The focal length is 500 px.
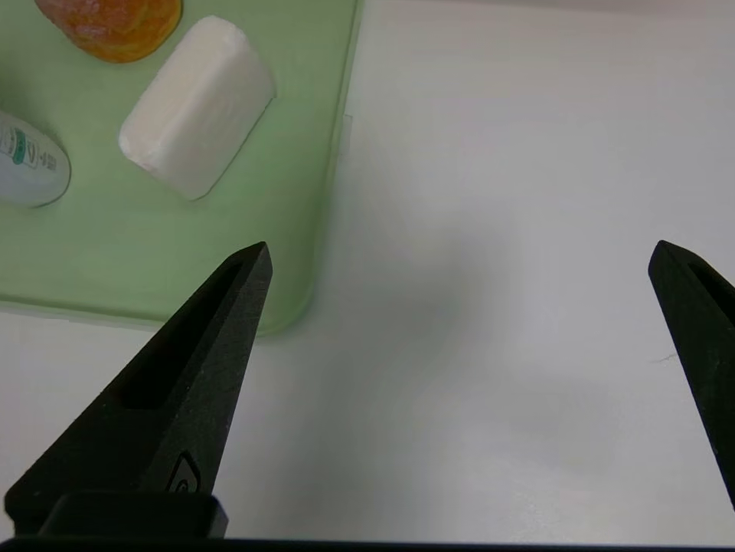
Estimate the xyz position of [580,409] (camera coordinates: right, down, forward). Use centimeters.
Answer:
(11.3, 7.0, 25.2)

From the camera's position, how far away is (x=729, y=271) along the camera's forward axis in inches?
10.01

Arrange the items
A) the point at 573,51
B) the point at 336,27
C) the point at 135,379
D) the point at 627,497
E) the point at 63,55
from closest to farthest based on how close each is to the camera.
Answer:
the point at 135,379 → the point at 627,497 → the point at 573,51 → the point at 336,27 → the point at 63,55

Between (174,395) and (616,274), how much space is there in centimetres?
25.0

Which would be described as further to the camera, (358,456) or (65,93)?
(65,93)

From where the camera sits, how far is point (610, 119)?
0.920ft

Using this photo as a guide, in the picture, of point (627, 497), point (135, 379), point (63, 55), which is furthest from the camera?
point (63, 55)

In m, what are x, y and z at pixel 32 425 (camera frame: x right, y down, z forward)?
(-0.185, 0.083, 0.293)

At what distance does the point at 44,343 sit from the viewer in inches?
11.89

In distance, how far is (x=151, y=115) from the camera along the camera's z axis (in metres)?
0.248

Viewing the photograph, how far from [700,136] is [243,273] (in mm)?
286

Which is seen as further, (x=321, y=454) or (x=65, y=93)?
(x=65, y=93)

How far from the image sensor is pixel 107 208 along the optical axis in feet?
1.020

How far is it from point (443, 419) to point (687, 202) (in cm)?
18.4

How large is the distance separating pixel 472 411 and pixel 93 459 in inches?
8.62

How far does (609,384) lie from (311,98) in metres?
0.238

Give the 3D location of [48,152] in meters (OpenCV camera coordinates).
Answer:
(-0.182, -0.070, 0.302)

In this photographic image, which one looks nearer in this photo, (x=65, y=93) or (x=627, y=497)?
(x=627, y=497)

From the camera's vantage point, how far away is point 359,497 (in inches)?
10.25

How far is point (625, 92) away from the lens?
0.927 ft

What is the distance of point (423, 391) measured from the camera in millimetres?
266

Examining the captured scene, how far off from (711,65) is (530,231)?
153 millimetres

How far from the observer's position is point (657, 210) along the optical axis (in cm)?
26.6
